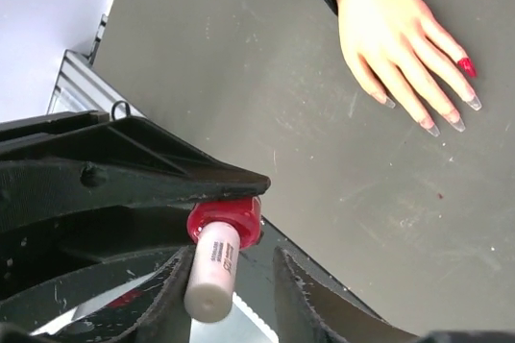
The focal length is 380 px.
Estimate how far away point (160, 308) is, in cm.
8.6
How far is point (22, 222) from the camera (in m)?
0.12
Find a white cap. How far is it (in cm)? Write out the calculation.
Location: (208, 295)
Edge pixels: (191, 269), (235, 275)
Size in pixels = √((235 - 191)² + (275 - 269)²) = 44 px
Actual size ≈ 1.4 cm
Depth = focal length × actual size / size in pixels = 380 × 1.4 / 44 = 12.1 cm
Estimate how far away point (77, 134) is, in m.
0.15
